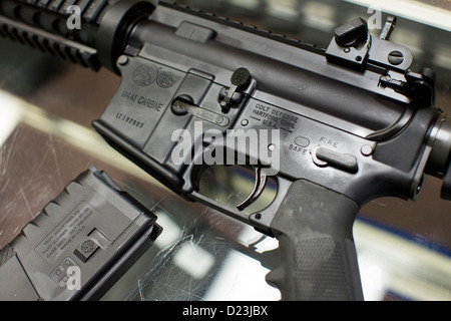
- What depth does the camera see pixel [319, 181] at, in mm? Tell me briefly.
- Maybe 491 mm.
- Give me the direct distance from pixel [319, 181] to the pistol grip at [316, 245]. Answer in mm. Tell me briefly.
- I'd say 43 mm.
- I'm wondering how far pixel [177, 178] is from pixel [88, 85]. Answer in mm. Tell me briefly.
- 168 mm or so.
- From where the camera sits, does pixel [88, 85] lie nearer than the pistol grip at [316, 245]?
- no
- Quick one: depth of pixel [413, 154], in mm? Tell me briefly.
- 481 mm or so.
- How far is pixel [177, 178] from me, looking through this camera, in mm? Tell me briefly.
- Pixel [177, 178] sits about 520 mm away.
